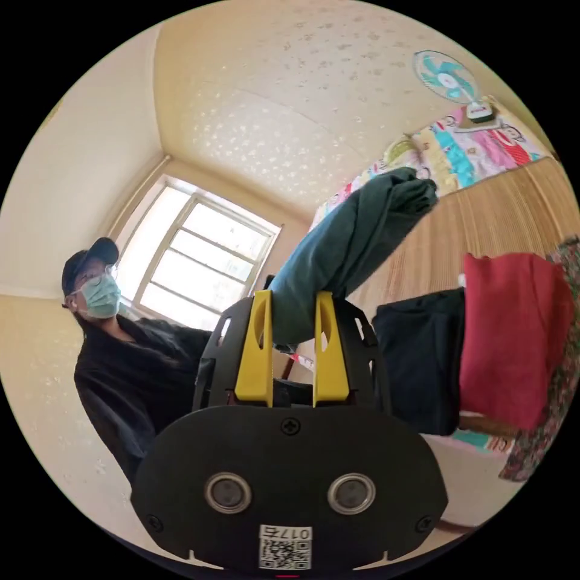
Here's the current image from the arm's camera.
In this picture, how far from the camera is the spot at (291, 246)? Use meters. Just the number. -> 2.27
